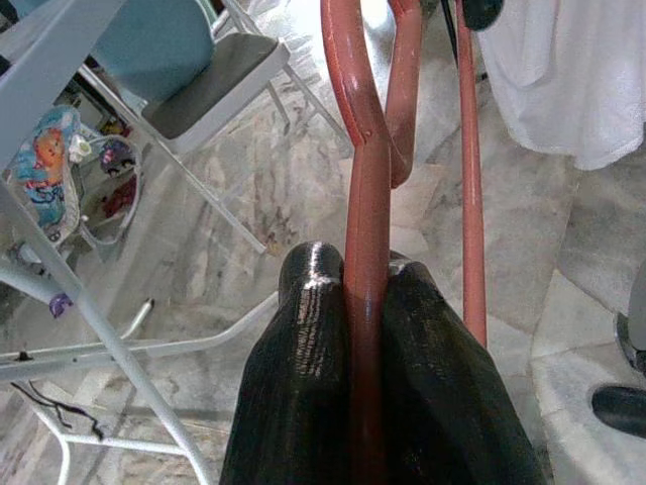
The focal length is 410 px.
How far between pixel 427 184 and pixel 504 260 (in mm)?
310

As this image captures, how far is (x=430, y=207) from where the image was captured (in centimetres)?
105.5

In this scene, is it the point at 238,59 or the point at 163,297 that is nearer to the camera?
the point at 238,59

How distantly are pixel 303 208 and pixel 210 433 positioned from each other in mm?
655

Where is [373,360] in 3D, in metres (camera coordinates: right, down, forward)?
(0.008, 0.020, 0.070)

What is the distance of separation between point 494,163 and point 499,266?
299mm

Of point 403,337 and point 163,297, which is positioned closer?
point 403,337

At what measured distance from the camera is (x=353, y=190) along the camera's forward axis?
83mm

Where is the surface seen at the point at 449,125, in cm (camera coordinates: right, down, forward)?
(36.3, -34.1, 118.3)

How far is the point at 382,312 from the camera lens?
73 mm

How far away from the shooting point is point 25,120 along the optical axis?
16.53 inches

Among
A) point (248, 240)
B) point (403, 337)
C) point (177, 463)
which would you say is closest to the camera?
point (403, 337)

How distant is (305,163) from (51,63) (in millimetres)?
949

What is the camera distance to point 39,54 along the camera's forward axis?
1.459ft

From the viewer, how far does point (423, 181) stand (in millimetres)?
1115

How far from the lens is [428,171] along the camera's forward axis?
1124mm

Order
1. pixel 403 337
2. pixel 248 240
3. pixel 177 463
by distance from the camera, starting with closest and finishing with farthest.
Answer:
pixel 403 337
pixel 177 463
pixel 248 240

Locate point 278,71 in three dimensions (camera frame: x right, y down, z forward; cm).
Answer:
(-11.4, -42.2, 100.2)

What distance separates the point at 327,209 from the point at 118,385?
781 mm

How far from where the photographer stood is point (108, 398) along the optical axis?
1156 mm

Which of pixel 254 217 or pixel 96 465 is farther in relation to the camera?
pixel 254 217

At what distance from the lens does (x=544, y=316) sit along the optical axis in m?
0.792
